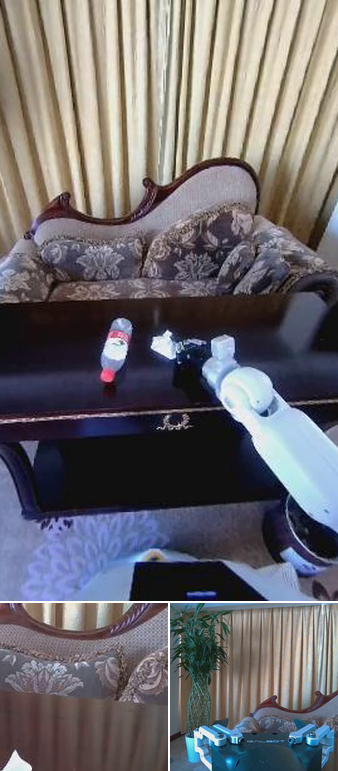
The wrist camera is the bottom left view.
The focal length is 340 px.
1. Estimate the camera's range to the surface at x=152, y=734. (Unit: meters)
0.353 meters
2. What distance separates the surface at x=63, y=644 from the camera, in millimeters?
1561 millimeters
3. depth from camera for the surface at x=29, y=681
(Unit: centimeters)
139.3 centimeters
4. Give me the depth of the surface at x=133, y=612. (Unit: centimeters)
156.7 centimeters
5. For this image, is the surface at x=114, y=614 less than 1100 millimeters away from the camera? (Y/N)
N
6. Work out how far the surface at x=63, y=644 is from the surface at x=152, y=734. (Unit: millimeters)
1242 millimeters
